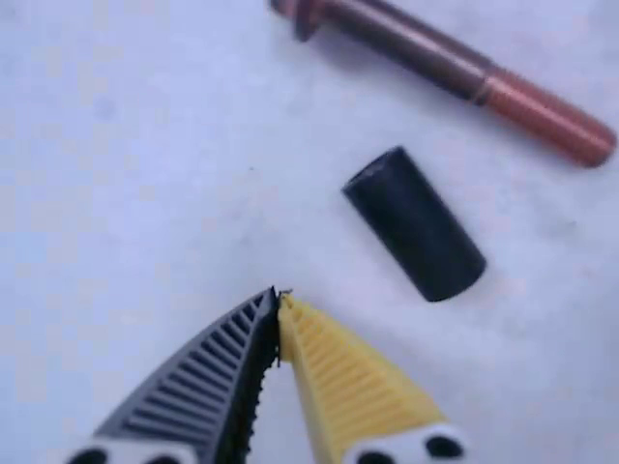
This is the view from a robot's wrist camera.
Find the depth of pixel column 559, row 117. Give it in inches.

Around 4 inches

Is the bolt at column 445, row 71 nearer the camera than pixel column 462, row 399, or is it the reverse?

The bolt at column 445, row 71

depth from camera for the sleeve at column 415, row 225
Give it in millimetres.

Around 115 millimetres

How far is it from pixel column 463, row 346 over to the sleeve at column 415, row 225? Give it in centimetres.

Around 5 centimetres

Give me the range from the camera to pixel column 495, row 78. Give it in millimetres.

Around 102 millimetres

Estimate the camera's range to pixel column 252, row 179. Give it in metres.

Around 0.14 metres

